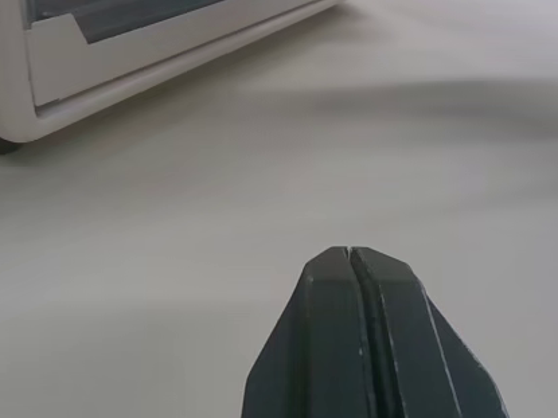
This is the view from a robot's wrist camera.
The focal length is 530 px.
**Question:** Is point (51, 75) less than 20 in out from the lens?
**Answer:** Yes.

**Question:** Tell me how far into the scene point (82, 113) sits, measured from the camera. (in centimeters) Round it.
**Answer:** 20 cm.

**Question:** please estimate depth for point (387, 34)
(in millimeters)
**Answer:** 358 mm.

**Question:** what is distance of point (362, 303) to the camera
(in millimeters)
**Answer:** 72 mm.

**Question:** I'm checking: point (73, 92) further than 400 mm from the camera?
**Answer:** No.

